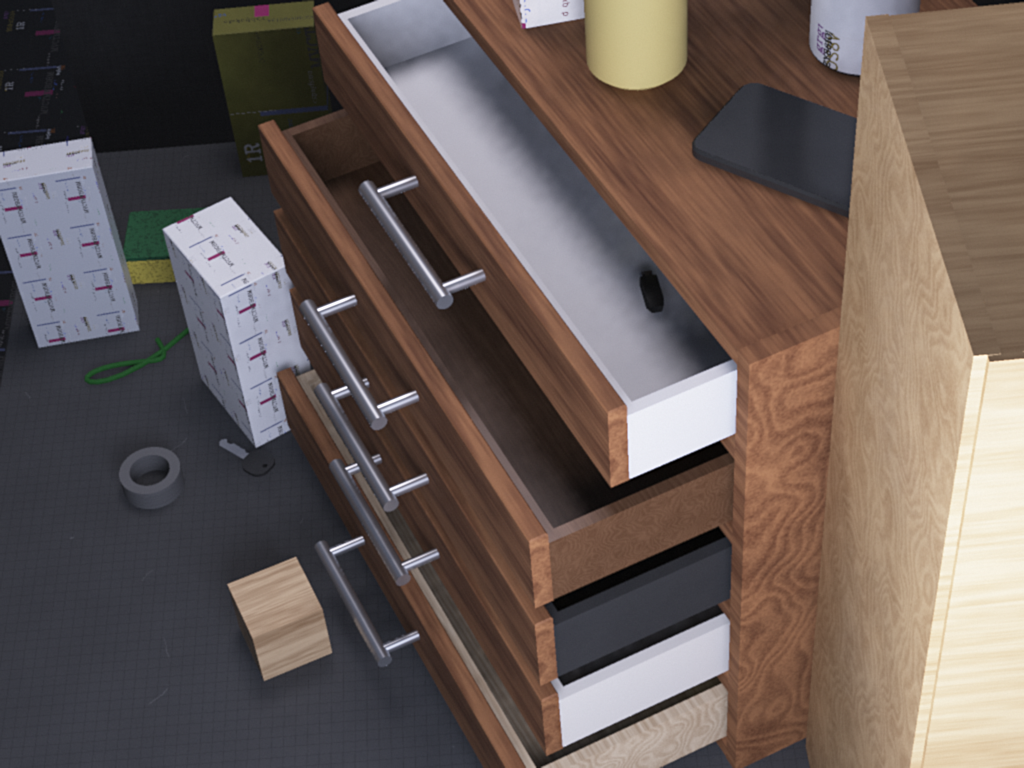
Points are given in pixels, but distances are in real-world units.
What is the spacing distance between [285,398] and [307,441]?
4.3 cm

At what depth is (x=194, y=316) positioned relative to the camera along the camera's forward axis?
159.8 centimetres

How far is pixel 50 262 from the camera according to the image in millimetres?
1651

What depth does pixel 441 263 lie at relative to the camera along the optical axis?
54.62 inches

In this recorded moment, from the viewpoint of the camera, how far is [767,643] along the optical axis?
4.263ft

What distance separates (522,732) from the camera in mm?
1410

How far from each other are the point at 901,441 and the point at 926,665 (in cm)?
10.6

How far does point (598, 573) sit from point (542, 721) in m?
0.133

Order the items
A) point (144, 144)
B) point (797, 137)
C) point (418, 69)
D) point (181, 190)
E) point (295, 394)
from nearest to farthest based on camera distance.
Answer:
point (797, 137) < point (418, 69) < point (295, 394) < point (181, 190) < point (144, 144)

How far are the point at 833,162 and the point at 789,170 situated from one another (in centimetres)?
2.7

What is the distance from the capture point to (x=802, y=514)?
3.990ft

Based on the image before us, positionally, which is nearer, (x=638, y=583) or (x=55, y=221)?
(x=638, y=583)

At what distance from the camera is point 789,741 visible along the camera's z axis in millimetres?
1403

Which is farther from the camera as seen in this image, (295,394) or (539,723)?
(295,394)

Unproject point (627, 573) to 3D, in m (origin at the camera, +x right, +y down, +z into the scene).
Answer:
(0.074, 0.122, 1.298)

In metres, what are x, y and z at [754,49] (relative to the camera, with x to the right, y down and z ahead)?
(0.153, -0.211, 1.274)

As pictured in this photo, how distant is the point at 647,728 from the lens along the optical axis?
1.346 meters
